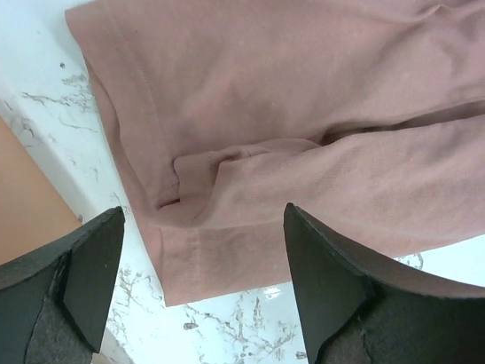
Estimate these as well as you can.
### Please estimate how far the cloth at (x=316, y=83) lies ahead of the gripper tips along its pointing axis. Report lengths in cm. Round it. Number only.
10

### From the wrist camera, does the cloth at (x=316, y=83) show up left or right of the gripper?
right

